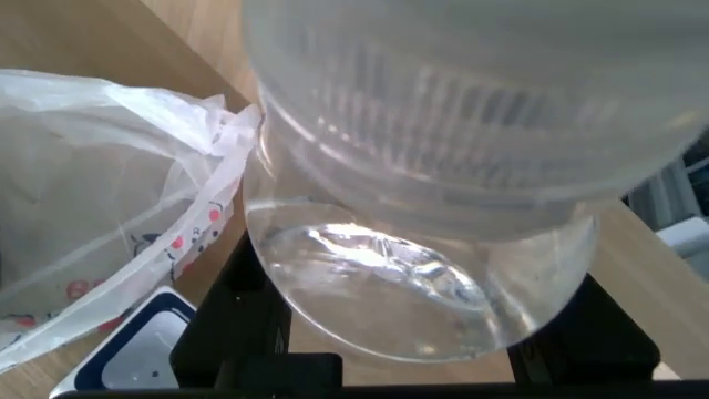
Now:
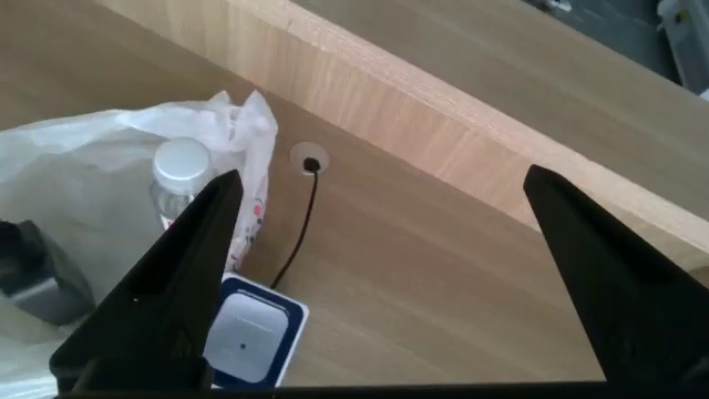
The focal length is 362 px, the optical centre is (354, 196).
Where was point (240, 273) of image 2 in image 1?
[177, 287]
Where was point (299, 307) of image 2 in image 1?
hidden
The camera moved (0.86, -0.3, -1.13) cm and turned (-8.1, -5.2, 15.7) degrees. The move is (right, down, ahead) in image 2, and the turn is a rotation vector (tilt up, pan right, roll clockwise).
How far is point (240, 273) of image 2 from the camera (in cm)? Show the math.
In image 1: (177, 287)
Lens distortion: small
Corrected for the turn = (177, 287) rotated by (8.1, 5.2, -15.7) degrees = (243, 269)
Disparity in y = 269 - 273 = -4 px, too small to triangulate
Depth: about 38.3 cm
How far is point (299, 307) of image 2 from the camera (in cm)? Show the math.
In image 1: hidden, so can't triangulate
Depth: about 36.1 cm
